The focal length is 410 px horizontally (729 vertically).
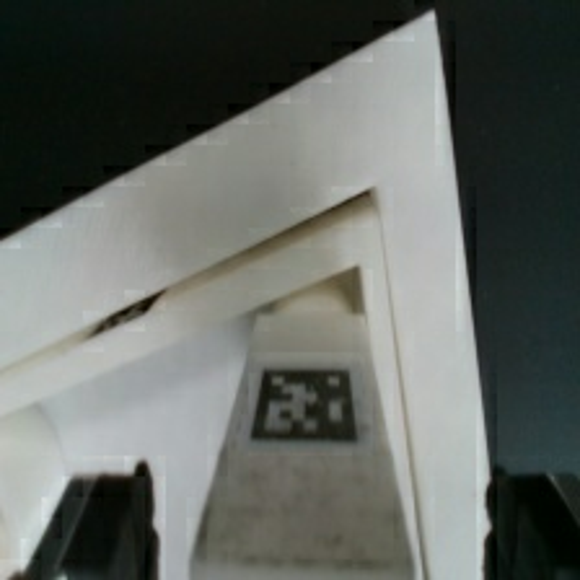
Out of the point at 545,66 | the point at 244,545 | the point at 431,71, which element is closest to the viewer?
the point at 244,545

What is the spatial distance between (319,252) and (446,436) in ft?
0.16

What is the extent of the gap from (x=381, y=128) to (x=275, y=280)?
0.04 metres

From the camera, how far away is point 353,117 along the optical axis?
11.1 centimetres

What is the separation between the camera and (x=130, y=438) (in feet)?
0.51

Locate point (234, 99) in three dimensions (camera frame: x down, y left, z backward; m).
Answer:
(-0.035, 0.020, -0.137)

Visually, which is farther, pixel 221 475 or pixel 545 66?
pixel 545 66

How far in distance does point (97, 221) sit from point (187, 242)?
2.6 centimetres

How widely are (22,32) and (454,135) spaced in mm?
146

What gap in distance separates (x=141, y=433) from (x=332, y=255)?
3.41 inches

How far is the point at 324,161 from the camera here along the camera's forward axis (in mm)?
113

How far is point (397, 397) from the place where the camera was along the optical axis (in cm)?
12.1

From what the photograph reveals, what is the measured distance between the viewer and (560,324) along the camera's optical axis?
0.460 ft

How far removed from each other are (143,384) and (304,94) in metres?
0.09

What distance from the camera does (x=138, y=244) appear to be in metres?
0.12

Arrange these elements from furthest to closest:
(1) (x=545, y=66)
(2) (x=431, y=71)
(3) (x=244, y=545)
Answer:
(1) (x=545, y=66)
(2) (x=431, y=71)
(3) (x=244, y=545)

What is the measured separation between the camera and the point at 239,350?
0.483ft

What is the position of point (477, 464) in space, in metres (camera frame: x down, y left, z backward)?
(0.029, -0.053, -0.119)

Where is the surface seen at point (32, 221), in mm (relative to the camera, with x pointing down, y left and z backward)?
(-13, 93, -146)

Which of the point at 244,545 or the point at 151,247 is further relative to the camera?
the point at 151,247

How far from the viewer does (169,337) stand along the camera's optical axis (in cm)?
12.1

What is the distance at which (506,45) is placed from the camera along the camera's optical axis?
0.13 metres

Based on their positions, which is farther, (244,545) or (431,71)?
(431,71)
